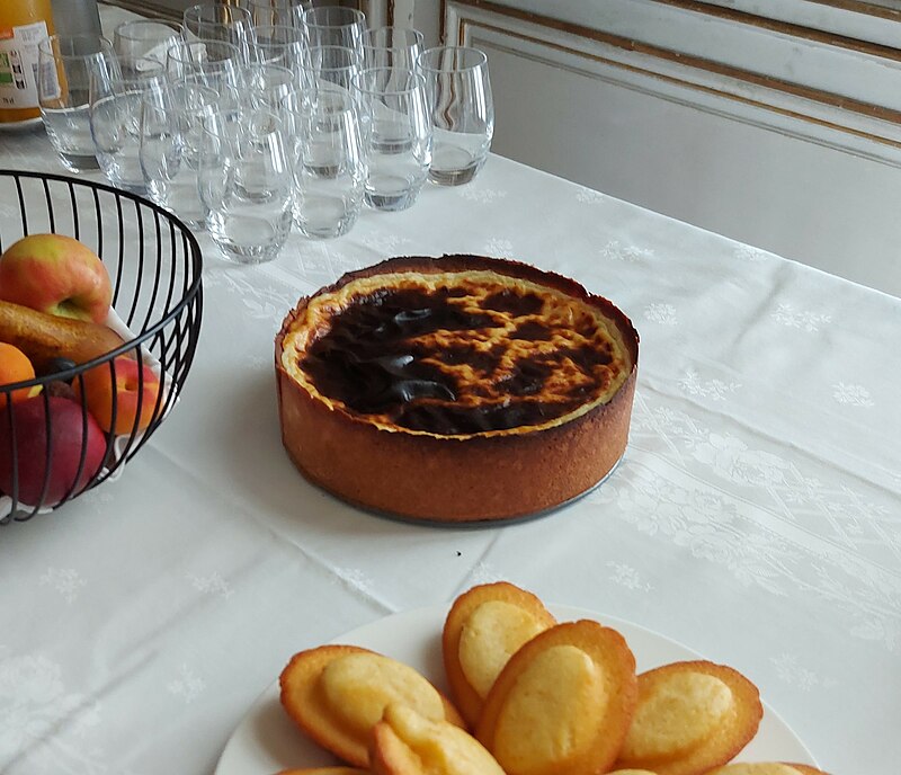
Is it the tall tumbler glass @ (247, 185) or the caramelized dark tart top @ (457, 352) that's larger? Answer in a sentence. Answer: That would be the caramelized dark tart top.
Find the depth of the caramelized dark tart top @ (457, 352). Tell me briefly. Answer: Around 39.5 inches.
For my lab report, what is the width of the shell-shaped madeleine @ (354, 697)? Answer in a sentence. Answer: I'd estimate 2.2 inches.
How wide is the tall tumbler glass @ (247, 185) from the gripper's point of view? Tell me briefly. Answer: Roughly 2.7 inches.
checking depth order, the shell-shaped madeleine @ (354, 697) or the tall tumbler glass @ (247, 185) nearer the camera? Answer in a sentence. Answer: The shell-shaped madeleine is closest.
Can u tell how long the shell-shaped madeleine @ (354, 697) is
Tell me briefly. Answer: Somewhere around 3.4 inches.
